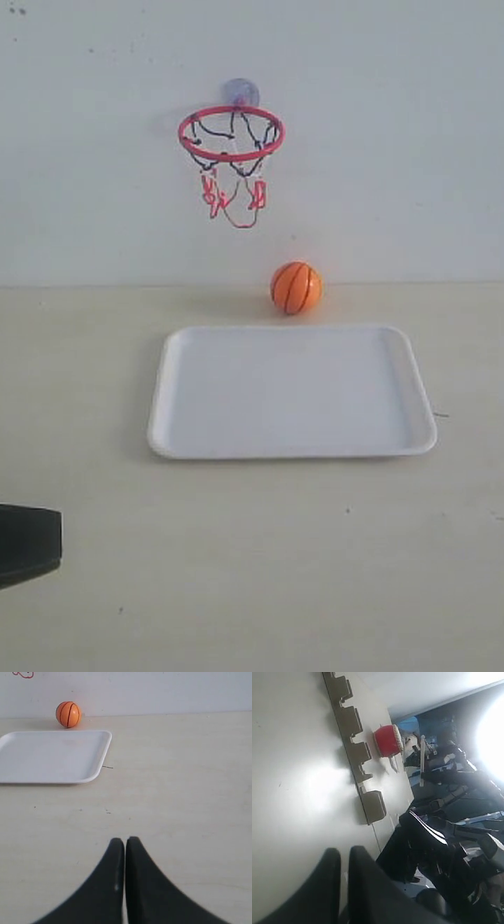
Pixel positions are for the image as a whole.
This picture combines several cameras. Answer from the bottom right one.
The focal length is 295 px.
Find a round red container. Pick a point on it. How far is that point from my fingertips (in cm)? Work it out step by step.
Where the fingertips would meet: pixel (348, 881), depth ~ 12.0 cm
Round red container: pixel (388, 739), depth ~ 128.8 cm
Ahead = object depth - fingertip depth = 128.8 - 12.0 = 116.8 cm
Right of the fingertips ~ 18.8 cm
Down from the fingertips ~ -31.0 cm
Straight-line distance = sqrt(ahead**2 + right**2 + down**2) = sqrt(116.8**2 + 18.8**2 + (-31.0)**2) = 122.3 cm
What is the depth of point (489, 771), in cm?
260.2
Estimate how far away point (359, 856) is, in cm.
10.5
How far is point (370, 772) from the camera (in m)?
1.045
